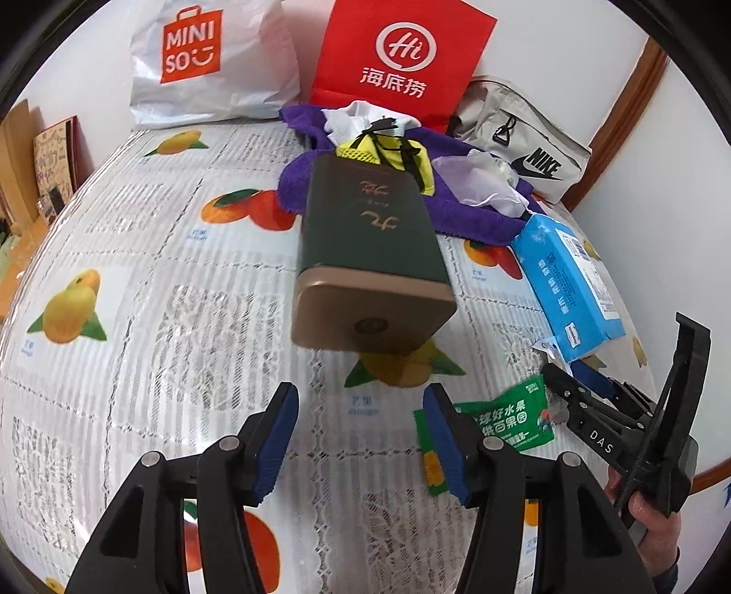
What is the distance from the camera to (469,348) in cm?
19.9

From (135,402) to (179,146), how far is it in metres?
0.29

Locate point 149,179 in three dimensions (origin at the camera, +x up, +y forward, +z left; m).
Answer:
(0.141, 0.200, 0.215)

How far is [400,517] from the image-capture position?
125 millimetres

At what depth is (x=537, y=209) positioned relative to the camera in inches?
13.11

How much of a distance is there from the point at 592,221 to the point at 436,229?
67.2 centimetres

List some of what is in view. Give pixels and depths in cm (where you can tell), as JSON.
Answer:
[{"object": "red paper bag", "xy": [402, 60]}, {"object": "dark green box", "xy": [370, 256], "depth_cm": 13.0}, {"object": "white Miniso bag", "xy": [205, 60]}, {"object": "beige Nike bag", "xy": [525, 146], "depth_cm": 37.0}, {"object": "purple towel", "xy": [457, 209], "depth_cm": 23.6}, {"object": "yellow mesh pouch", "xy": [388, 155]}]

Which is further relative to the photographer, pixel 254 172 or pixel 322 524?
pixel 254 172

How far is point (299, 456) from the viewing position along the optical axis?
0.13 metres

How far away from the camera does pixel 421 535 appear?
0.12m

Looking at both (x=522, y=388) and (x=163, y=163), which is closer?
(x=522, y=388)

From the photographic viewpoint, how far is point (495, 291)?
24.4 centimetres

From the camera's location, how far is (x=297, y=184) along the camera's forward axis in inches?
7.83

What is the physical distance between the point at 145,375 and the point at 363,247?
0.14 metres

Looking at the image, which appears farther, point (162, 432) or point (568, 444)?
point (568, 444)

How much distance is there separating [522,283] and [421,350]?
16.7 cm

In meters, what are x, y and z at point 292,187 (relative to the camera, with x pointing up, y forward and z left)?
(0.102, 0.201, 0.054)

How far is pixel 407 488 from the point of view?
0.14 meters
